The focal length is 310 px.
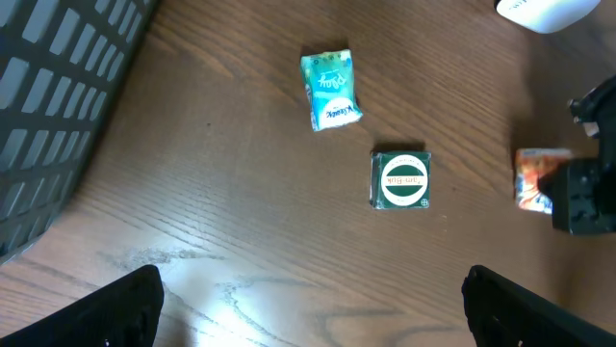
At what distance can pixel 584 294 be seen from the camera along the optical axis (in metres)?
0.429

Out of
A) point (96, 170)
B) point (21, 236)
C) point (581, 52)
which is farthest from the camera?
point (581, 52)

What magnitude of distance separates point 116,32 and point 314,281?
30.4cm

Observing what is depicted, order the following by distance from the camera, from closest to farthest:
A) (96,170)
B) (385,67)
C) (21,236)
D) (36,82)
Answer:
(36,82)
(21,236)
(96,170)
(385,67)

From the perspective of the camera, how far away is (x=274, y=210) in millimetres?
347

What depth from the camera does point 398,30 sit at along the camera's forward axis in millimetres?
359

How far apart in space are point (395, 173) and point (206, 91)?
0.721 feet

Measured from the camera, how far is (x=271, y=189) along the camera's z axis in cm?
34.5

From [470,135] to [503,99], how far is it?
6.5cm

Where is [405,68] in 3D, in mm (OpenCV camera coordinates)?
(112, -123, 364)

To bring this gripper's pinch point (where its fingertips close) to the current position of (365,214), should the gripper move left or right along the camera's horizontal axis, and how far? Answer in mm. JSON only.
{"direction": "right", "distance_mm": 66}

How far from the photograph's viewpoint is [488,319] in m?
0.079

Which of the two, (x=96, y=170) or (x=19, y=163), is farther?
(x=96, y=170)

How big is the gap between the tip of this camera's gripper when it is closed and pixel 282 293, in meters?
0.280

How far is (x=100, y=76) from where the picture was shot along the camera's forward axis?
0.792 ft

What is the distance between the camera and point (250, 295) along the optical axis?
34.8 cm

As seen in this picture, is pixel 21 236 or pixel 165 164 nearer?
pixel 21 236

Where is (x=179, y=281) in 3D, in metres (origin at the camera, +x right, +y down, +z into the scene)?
(-0.140, 0.115, 0.334)

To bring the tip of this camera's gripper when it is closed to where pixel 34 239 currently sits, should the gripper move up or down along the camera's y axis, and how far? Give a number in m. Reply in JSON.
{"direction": "down", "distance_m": 0.020}

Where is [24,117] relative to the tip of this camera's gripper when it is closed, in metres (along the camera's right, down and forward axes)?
(-0.157, -0.065, 0.076)

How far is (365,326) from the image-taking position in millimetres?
375

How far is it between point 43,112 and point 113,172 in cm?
13.9

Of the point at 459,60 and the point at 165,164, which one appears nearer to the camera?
the point at 165,164

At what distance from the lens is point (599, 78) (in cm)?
41.2

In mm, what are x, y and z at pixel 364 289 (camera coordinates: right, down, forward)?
(65, 137, 371)

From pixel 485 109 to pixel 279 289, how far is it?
330 mm

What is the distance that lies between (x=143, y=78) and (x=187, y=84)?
0.139 ft
